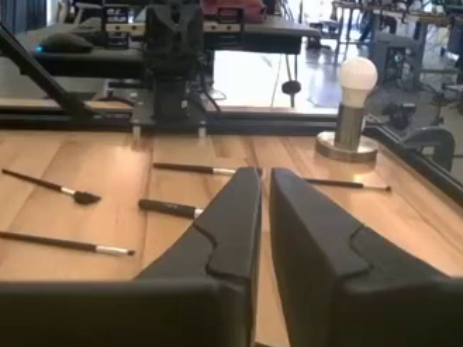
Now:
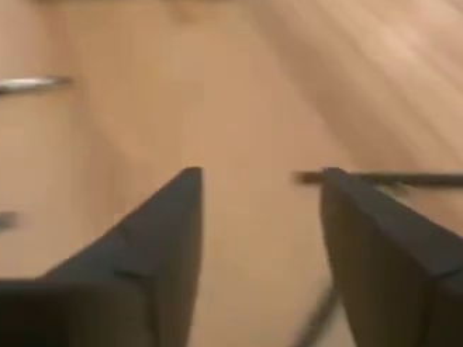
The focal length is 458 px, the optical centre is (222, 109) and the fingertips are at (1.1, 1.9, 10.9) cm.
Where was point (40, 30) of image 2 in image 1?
[136, 227]
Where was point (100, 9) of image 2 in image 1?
[174, 224]
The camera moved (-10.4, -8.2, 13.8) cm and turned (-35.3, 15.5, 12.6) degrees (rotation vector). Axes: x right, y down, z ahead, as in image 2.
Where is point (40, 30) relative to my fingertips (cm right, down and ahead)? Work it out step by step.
Same point in image 1: (136, 227)
Lens distortion: small
Corrected for the turn = (136, 227) rotated by (35.3, -15.5, -12.6) degrees = (-11, -33)
Disparity in y = -33 − 30 = -63 px
Pixels from centre = -33 − 109 = -142 px
Depth = (focal length × move down − pixels from centre × move ahead) / disparity = (458 × (-8.2) − (-142) × 13.8) / (-63) = (-3755.6 − (-1959.6)) / (-63) = -1796 / (-63) = 28.5 cm
Right of the camera ≈ -11.5 cm
Down from the camera ≈ -5.0 cm
From the fingertips = (right, down, depth) − fingertips = (-11.5, -5.0, 28.5) − (1.1, 1.9, 10.9) = (-12.6, -6.9, 17.6) cm
Between the fingers? no
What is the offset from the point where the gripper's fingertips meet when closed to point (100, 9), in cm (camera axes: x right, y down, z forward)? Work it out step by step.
Same point in image 1: (174, 224)
Lens distortion: small
Corrected for the turn = (174, 224) rotated by (35.3, -15.5, -12.6) degrees = (31, -46)
Disparity in x = 31 − 100 = -69 px
Pixels from centre = 31 − 222 = -191 px
Depth = (focal length × move right − pixels from centre × move ahead) / disparity = (458 × (-10.4) − (-191) × 13.8) / (-69) = (-4763.2 − (-2635.8)) / (-69) = -2127.4 / (-69) = 30.8 cm
Right of the camera = (x − centre x) × depth / focal length = (100 − 222) × 30.8 / 458 = -8.2 cm
Down from the camera = (y − centre y) × depth / focal length = (9 − 109) × 30.8 / 458 = -6.7 cm
From the fingertips = (right, down, depth) − fingertips = (-8.2, -6.7, 30.8) − (1.1, 1.9, 10.9) = (-9.3, -8.6, 19.9) cm
Between the fingers? no
